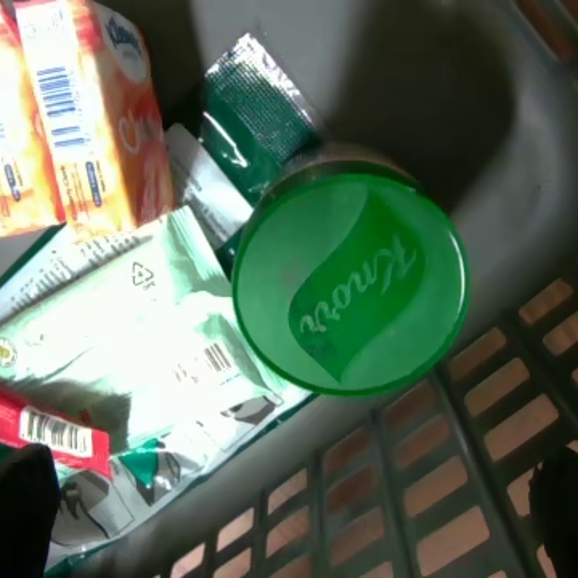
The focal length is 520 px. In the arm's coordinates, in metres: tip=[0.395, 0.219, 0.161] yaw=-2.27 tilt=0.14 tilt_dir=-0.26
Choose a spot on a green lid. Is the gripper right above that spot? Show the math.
Green lid: at (349, 265)
Going straight down, the gripper lands at: (299, 343)
Offset right in the picture ≈ 0.013 m
Offset up in the picture ≈ 0.023 m
Picture right, in the arm's axes = (cos(yaw), sin(yaw)) = (cos(-2.27), sin(-2.27)) = (-0.644, -0.765)
Picture up, in the arm's axes = (-sin(yaw), cos(yaw)) = (0.765, -0.644)
Move = offset right × picture right + offset up × picture up = 0.013 × (-0.644, -0.765) + 0.023 × (0.765, -0.644) = (0.009, -0.025) m
Goal = tip + move = (0.395, 0.219) + (0.009, -0.025) = (0.404, 0.194) m
Distance to move = √(0.009² + (-0.025)²) = 0.027 m
Lined up (within 0.02 m)? 0.027 ≥ 0.02, so no
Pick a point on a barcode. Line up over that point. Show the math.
Barcode: at (47, 431)
Going straight down, the gripper lands at: (299, 343)
Offset right in the picture ≈ -0.106 m
Offset up in the picture ≈ -0.065 m
Picture right, in the arm's axes = (cos(yaw), sin(yaw)) = (cos(-2.27), sin(-2.27)) = (-0.644, -0.765)
Picture up, in the arm's axes = (-sin(yaw), cos(yaw)) = (0.765, -0.644)
Move = offset right × picture right + offset up × picture up = -0.106 × (-0.644, -0.765) + (-0.065) × (0.765, -0.644) = (0.019, 0.123) m
Goal = tip + move = (0.395, 0.219) + (0.019, 0.123) = (0.414, 0.342) m
Distance to move = √(0.019² + 0.123²) = 0.124 m
Lined up to begin with (within 0.02 m)? 0.124 ≥ 0.02, so no
